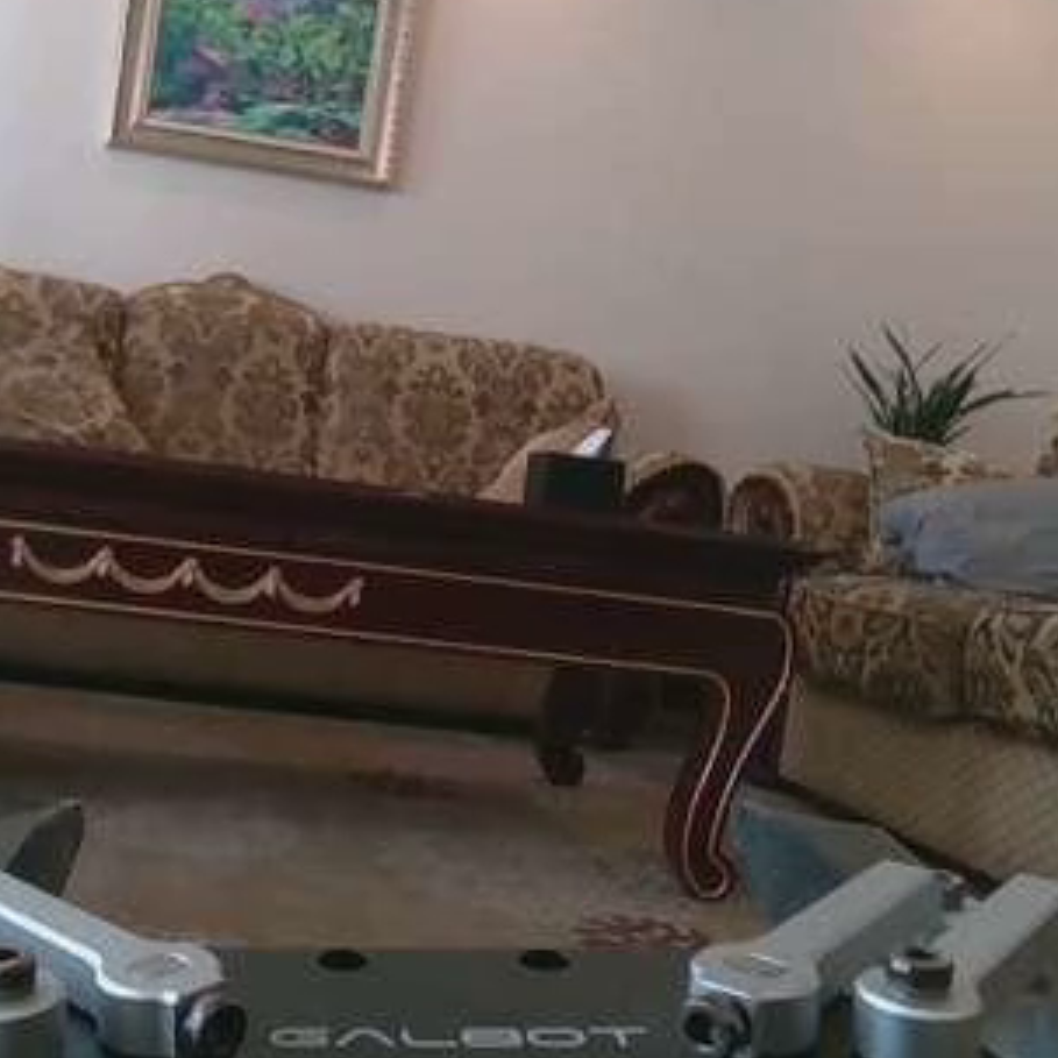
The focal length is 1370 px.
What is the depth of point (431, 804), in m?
2.255
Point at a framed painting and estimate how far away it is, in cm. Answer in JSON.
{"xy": [270, 43], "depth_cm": 380.3}
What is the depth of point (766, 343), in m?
4.008
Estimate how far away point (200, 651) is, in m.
2.850
